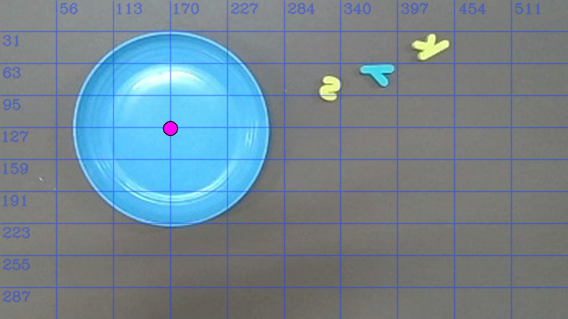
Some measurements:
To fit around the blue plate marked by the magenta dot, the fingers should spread 20 cm.
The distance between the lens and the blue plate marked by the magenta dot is 60 cm.
